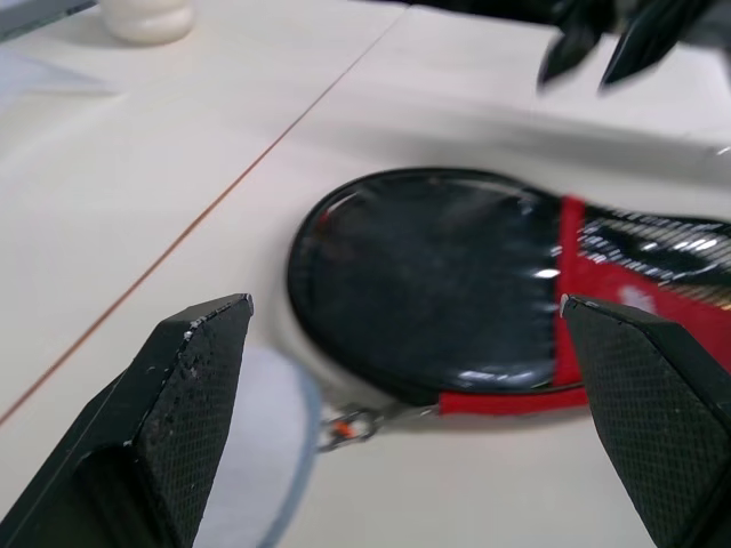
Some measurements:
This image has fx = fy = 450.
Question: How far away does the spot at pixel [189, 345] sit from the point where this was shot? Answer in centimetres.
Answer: 6.9

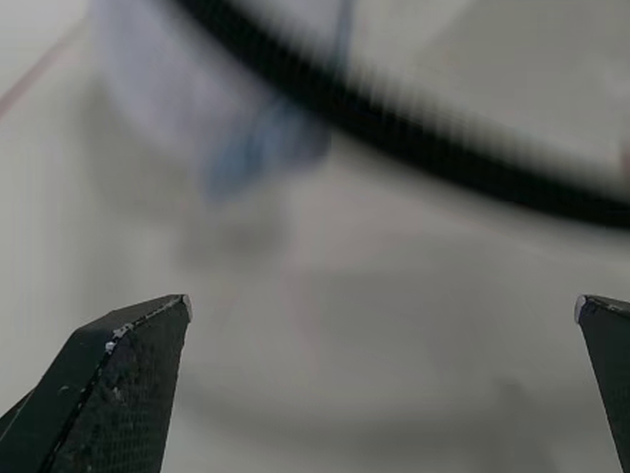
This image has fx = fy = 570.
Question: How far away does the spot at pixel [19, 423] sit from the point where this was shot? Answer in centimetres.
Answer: 6.1

